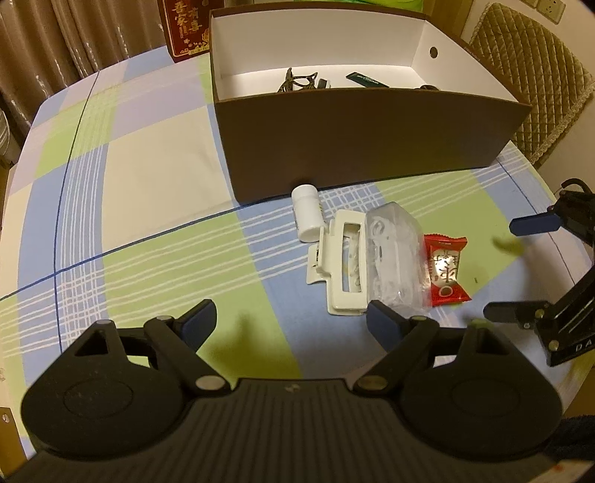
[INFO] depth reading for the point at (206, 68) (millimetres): 418
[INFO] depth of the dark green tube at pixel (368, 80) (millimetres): 383
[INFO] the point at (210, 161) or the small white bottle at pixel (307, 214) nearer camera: small white bottle at pixel (307, 214)
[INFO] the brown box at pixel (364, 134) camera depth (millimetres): 231
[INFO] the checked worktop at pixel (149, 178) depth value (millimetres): 301
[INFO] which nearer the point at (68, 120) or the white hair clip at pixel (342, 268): white hair clip at pixel (342, 268)
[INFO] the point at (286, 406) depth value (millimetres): 53
